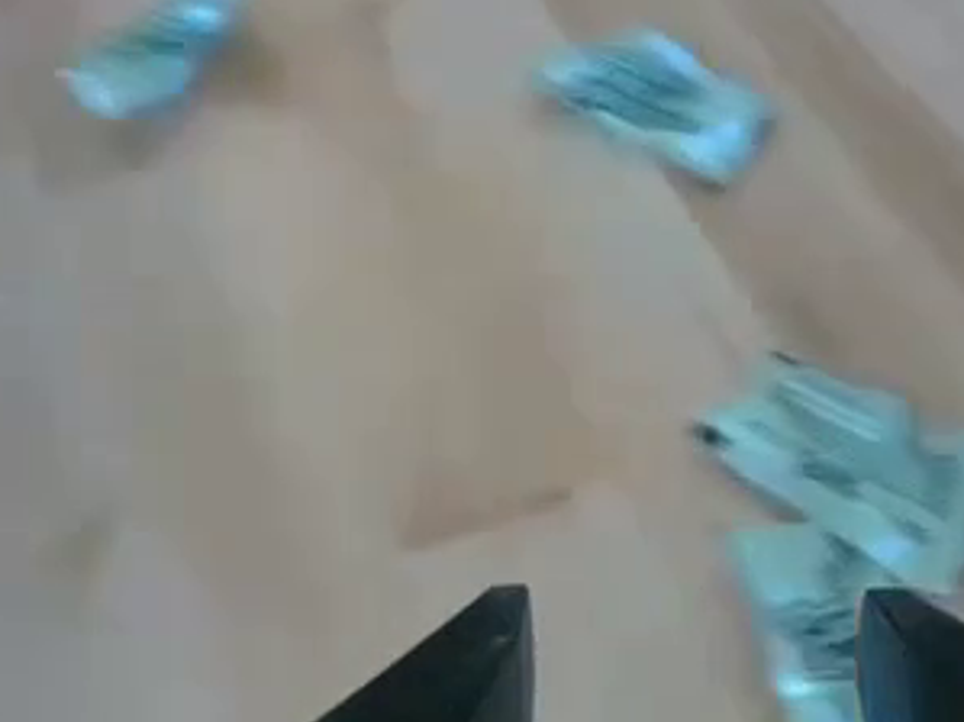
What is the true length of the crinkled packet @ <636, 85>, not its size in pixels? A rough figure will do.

2 in.

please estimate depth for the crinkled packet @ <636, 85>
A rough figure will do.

10 in.

